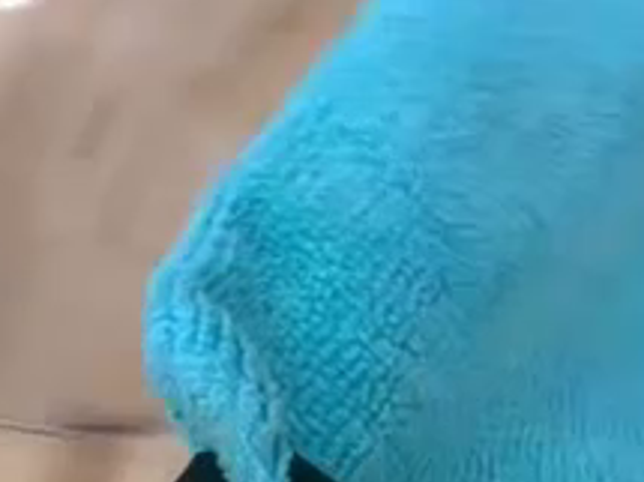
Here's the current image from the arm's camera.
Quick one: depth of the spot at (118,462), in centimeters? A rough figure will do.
Approximately 35 cm.
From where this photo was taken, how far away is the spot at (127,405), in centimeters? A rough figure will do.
About 36 cm from the camera.
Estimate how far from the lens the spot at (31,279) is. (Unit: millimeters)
Close to 395 mm.
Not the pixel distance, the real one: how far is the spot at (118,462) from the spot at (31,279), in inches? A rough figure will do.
Estimated: 4 in.
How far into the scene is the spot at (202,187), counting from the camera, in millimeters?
Roughly 390 mm from the viewpoint.
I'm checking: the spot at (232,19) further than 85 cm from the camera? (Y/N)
N
